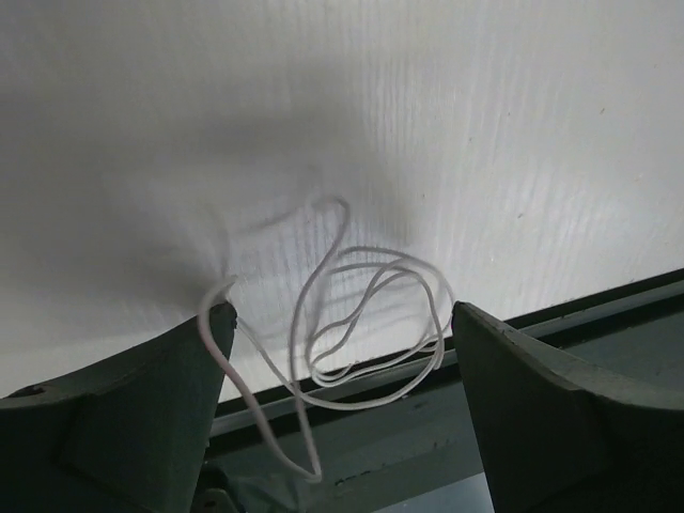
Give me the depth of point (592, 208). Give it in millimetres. It's about 173 millimetres away.
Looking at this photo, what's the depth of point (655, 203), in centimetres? That's 18.2 centimetres.
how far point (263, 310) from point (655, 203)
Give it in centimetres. Close to 17.4 centimetres.
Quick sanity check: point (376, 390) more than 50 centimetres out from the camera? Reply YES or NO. NO
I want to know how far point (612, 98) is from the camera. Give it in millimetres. About 140 millimetres from the camera.
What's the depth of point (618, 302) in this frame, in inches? Close to 9.0 inches.
